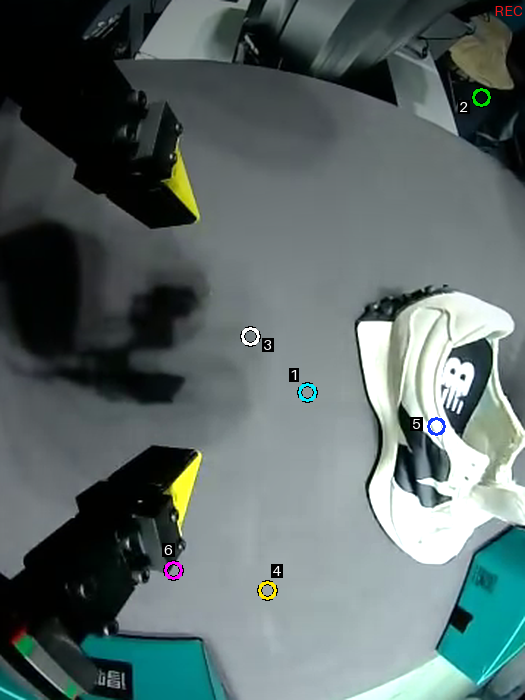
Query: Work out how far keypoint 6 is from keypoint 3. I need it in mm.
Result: 224mm
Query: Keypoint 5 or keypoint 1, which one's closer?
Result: Keypoint 5
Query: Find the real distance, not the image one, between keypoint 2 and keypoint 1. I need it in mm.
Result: 2565mm
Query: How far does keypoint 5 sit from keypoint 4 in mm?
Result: 231mm
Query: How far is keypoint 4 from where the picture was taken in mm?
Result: 244mm
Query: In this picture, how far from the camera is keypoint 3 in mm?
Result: 238mm
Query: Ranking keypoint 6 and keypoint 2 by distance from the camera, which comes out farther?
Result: Keypoint 2
